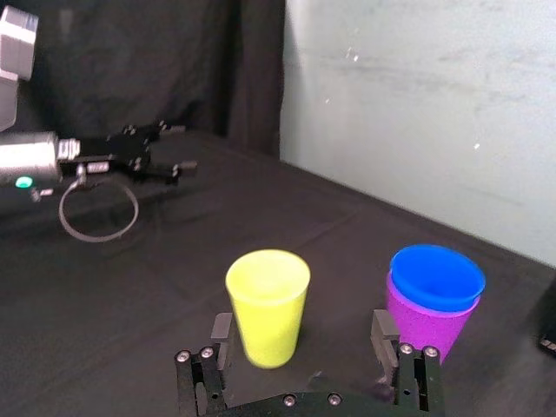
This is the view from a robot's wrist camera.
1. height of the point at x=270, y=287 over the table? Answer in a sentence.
Its height is 2.0in.
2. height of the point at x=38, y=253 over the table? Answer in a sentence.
It's 0.0in up.
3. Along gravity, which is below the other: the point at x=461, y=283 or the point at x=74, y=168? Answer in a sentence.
It's the point at x=461, y=283.
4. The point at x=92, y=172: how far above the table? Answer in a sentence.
It's 4.1in up.
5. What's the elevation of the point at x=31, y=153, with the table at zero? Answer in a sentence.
It's 5.3in up.
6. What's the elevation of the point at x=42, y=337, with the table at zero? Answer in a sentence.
It's 0.0in up.
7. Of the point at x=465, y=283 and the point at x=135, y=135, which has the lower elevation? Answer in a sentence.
It's the point at x=465, y=283.
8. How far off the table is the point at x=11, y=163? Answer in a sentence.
It's 5.0in up.
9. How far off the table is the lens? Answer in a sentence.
It's 10.0in up.
